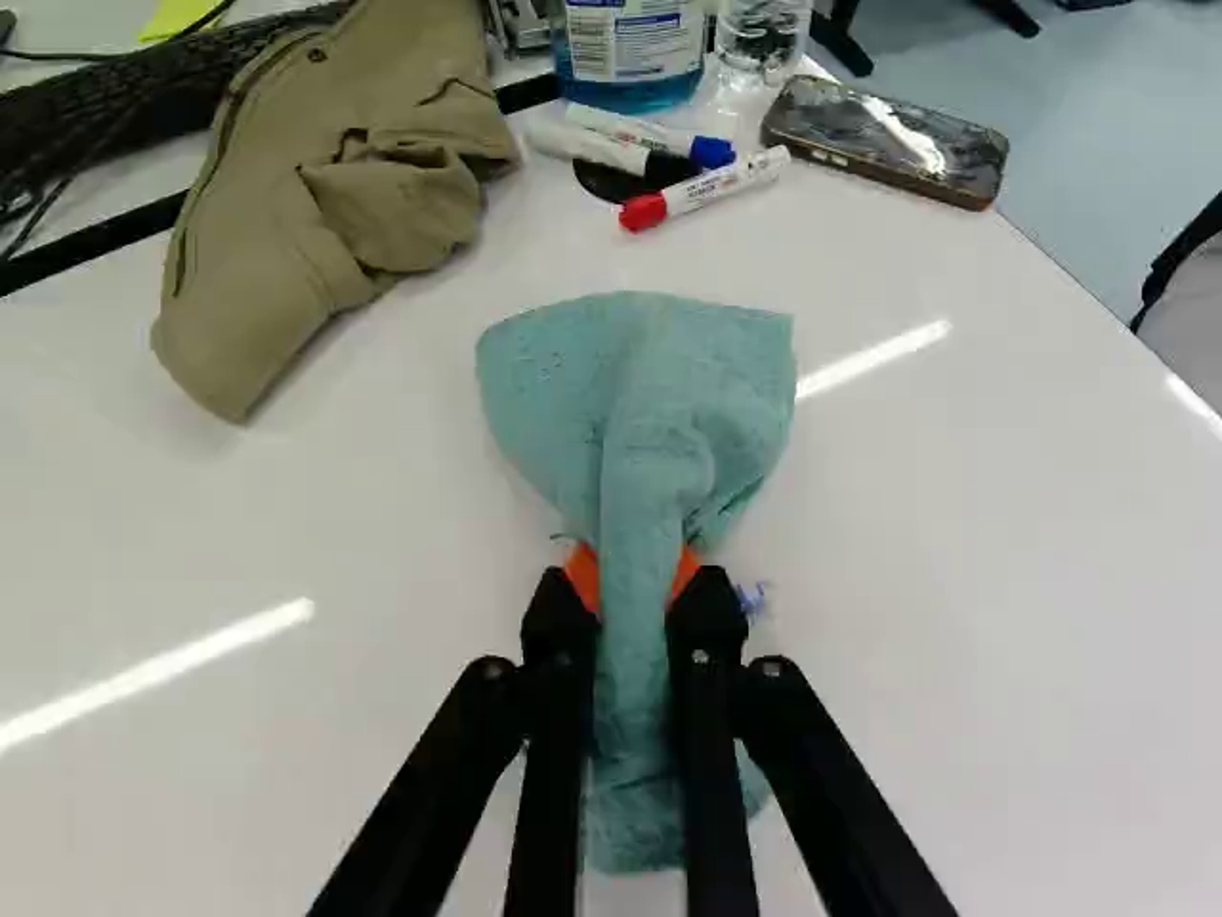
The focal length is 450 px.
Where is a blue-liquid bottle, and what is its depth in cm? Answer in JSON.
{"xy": [631, 56], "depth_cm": 30.4}
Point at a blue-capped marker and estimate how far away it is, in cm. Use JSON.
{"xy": [707, 151], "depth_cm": 29.6}
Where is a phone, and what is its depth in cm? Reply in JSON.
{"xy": [892, 142], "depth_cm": 30.8}
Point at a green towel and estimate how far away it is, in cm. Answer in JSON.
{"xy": [642, 405], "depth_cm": 14.8}
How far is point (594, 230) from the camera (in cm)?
29.3
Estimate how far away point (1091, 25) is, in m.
1.904
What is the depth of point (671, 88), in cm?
32.7
